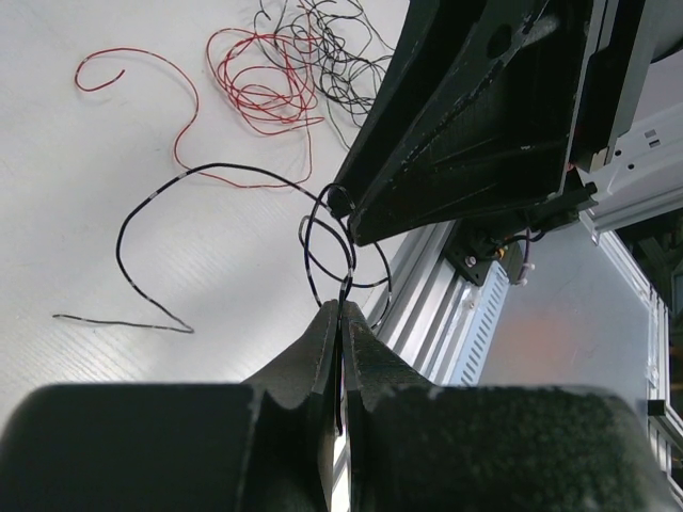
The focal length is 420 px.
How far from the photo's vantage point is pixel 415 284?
0.463m

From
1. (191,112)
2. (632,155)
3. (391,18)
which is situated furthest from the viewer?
(391,18)

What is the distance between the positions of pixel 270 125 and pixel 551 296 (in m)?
0.477

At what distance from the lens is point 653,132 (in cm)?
38.5

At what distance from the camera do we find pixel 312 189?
41.4 centimetres

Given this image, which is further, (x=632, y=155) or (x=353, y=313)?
(x=632, y=155)

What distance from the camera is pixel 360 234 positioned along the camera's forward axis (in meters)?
0.157

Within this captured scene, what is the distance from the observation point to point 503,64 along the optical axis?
0.389 ft

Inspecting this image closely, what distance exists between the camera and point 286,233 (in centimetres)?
38.1

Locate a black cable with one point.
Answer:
(212, 165)

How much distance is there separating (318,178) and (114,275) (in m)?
0.213

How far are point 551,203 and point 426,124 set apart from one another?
0.377 meters

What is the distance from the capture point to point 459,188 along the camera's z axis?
15.3 centimetres

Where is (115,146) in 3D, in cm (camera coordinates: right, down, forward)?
(-17.2, -8.7, 31.3)

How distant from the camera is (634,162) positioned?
0.409 meters

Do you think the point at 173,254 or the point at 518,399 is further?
the point at 173,254

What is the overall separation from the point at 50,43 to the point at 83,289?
0.190 metres

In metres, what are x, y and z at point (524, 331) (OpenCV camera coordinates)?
(0.242, 0.092, 0.557)
